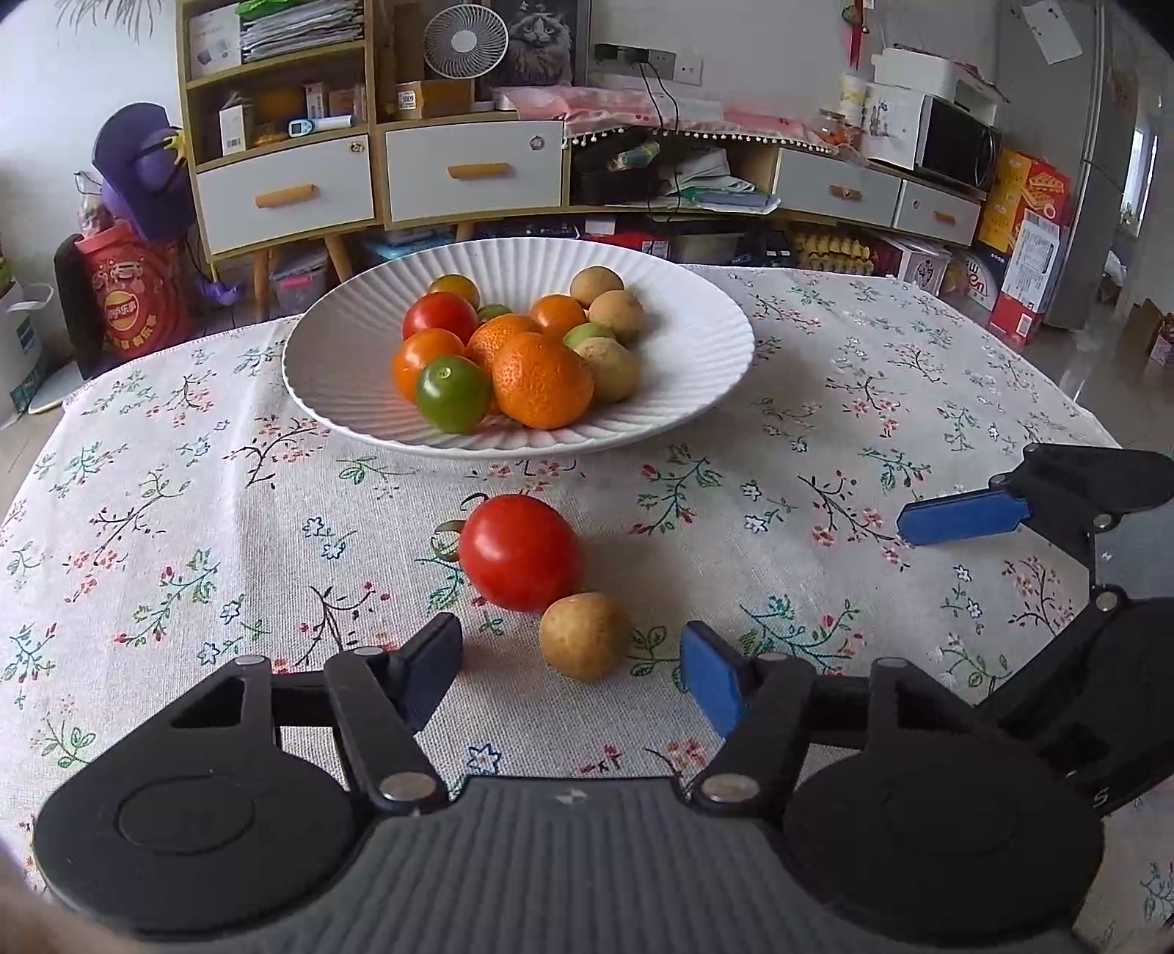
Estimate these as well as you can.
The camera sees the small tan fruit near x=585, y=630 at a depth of fourteen centimetres.
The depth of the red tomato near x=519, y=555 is fifteen centimetres.
